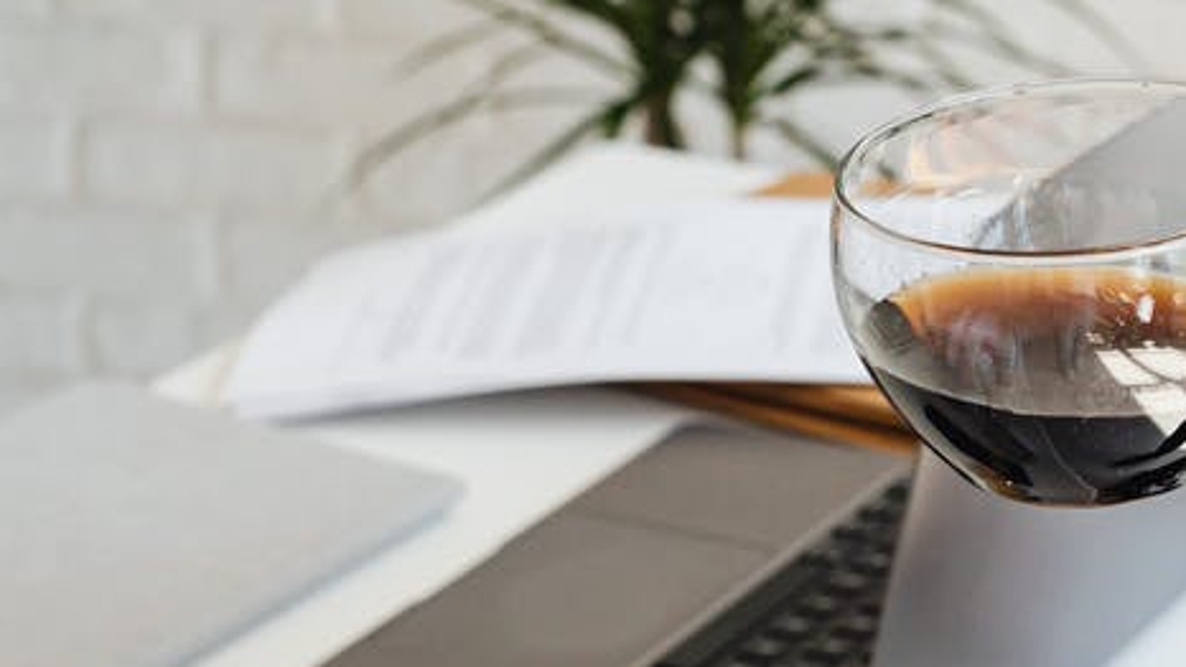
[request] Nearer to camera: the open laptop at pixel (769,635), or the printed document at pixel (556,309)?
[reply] open laptop
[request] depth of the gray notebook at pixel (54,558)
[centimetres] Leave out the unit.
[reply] 140.6
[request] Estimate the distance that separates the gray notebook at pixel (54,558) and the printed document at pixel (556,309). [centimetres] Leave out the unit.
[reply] 26.3
